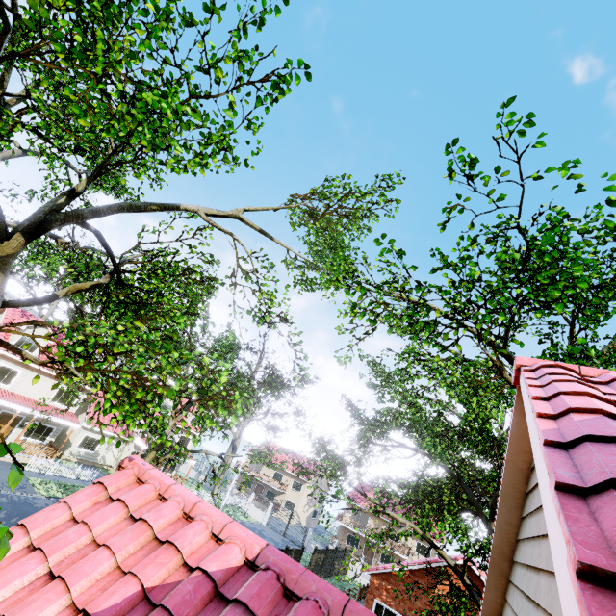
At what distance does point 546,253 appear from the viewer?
22.8 ft

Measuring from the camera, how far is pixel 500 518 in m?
4.35

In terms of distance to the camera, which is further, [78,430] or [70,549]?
[78,430]

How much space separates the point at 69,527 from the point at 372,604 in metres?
22.2

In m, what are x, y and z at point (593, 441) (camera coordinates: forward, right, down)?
(1.43, 1.32, 0.62)

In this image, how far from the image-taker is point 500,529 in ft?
14.5

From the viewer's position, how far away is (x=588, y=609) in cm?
72

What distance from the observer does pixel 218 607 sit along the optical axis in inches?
116

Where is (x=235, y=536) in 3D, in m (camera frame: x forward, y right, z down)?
(3.60, -0.85, 2.67)

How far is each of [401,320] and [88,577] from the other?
7.89 m

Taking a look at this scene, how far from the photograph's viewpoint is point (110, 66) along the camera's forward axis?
3811mm

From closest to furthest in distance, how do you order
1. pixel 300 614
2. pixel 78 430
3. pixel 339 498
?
pixel 300 614 → pixel 339 498 → pixel 78 430

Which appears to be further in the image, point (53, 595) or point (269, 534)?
point (269, 534)

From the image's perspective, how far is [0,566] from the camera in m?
3.29

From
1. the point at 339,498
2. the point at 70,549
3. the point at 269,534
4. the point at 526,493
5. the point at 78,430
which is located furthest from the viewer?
the point at 269,534

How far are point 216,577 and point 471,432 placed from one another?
1193cm

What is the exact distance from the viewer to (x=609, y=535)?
0.91 m

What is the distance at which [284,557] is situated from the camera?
3375mm

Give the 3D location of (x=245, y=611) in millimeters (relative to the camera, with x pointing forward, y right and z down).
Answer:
(2854, -575, 2813)

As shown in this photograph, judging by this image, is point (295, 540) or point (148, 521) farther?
point (295, 540)

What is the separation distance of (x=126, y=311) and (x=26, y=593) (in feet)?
20.3

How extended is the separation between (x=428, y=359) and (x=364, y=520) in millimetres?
41996

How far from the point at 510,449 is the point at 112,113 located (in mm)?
6471
